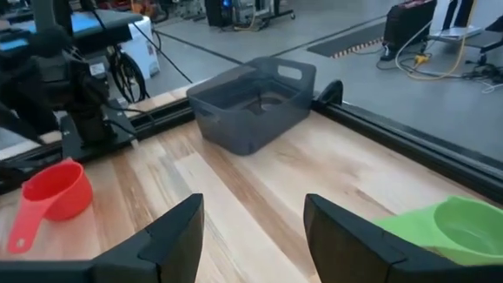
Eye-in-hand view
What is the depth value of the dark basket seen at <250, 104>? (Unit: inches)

Approx. 23.2 inches.

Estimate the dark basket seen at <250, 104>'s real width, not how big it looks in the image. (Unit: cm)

Approx. 21.6 centimeters.

